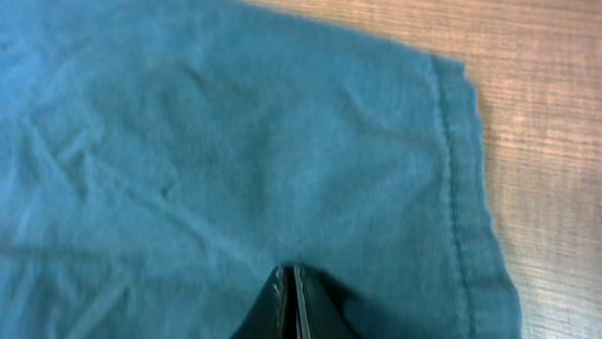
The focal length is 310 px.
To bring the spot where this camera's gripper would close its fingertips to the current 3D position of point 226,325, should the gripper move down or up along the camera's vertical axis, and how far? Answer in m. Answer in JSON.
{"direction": "down", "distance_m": 0.017}

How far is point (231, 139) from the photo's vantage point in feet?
0.367

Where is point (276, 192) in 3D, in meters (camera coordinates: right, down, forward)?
(-0.008, 0.008, 0.105)

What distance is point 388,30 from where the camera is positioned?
11.1 cm

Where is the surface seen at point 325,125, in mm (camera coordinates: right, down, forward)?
(10, -15, 107)

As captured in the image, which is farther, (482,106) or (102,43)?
(102,43)

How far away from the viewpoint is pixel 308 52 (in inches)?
4.52

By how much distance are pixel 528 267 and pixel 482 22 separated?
0.268 feet

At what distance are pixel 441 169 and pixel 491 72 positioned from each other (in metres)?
0.038

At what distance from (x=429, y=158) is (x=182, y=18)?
11.3 centimetres

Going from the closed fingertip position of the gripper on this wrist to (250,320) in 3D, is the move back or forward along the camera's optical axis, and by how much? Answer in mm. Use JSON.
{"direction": "back", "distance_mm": 33}

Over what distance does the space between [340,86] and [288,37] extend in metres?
0.030

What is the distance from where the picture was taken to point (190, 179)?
11.2 cm

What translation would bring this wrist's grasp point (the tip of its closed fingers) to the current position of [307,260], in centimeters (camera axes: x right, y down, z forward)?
(0.3, -0.5, 0.4)

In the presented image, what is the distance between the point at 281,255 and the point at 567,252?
0.084 metres

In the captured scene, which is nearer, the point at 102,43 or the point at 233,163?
the point at 233,163

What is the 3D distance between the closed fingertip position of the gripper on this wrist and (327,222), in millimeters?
20

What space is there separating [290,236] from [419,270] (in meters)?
0.041

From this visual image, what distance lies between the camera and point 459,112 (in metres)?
0.100

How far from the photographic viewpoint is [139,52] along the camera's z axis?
0.128m

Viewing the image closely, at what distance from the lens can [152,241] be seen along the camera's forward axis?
0.111 m

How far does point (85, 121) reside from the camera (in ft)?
0.413

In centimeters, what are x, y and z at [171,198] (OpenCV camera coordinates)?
(-4.7, 1.1, 11.2)

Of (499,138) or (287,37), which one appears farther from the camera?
(287,37)

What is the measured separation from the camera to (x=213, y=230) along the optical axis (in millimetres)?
106
